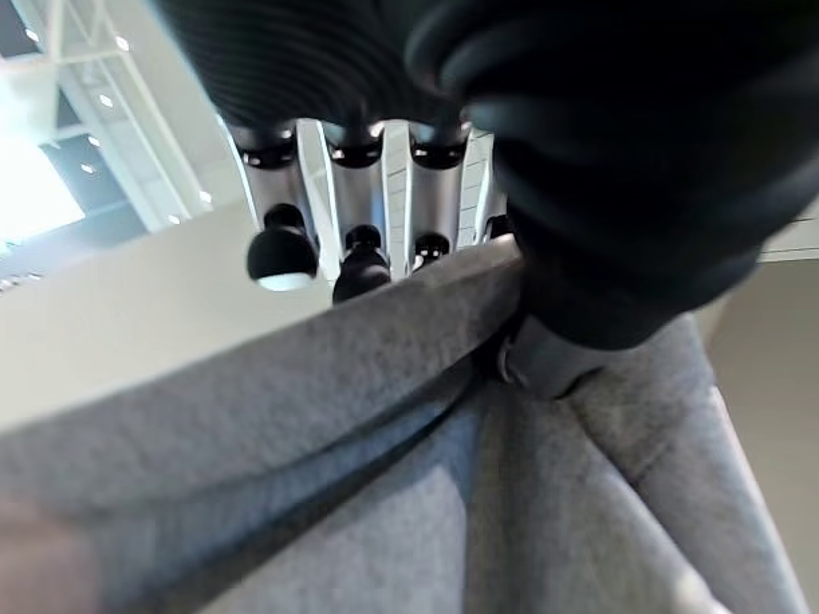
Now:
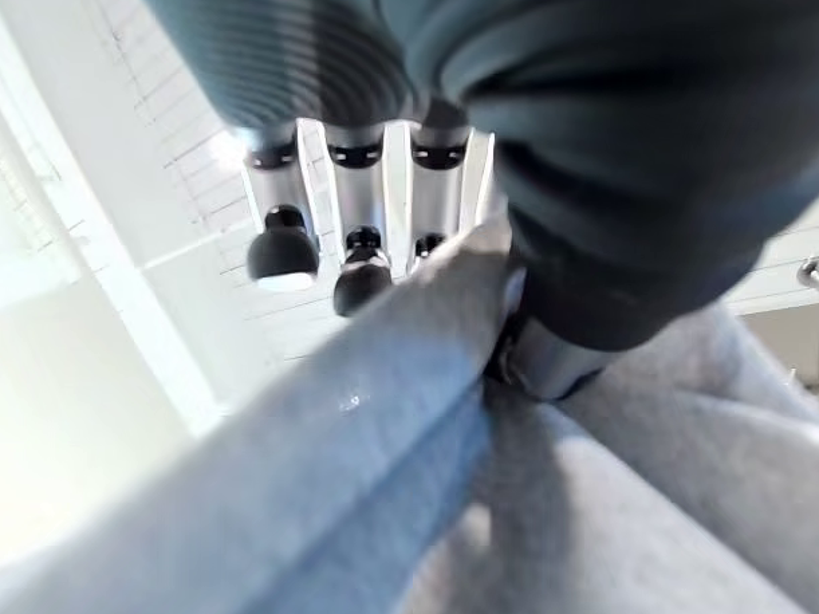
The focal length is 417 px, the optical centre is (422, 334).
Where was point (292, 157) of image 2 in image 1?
on the gripper
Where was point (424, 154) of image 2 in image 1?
on the gripper
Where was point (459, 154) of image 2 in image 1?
on the gripper
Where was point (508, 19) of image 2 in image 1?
on the gripper
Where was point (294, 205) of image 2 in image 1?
on the gripper
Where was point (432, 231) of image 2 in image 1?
on the gripper
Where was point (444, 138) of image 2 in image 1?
on the gripper
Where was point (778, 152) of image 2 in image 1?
on the gripper
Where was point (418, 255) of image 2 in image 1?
on the gripper
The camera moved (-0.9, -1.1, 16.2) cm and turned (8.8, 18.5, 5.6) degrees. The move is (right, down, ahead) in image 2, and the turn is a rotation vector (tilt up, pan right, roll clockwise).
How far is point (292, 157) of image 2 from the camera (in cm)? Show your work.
Match in image 1: it moves with the camera, so can't triangulate
Depth: about 13.5 cm
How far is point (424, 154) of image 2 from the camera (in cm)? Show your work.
Match in image 1: it moves with the camera, so can't triangulate
Depth: about 13.9 cm
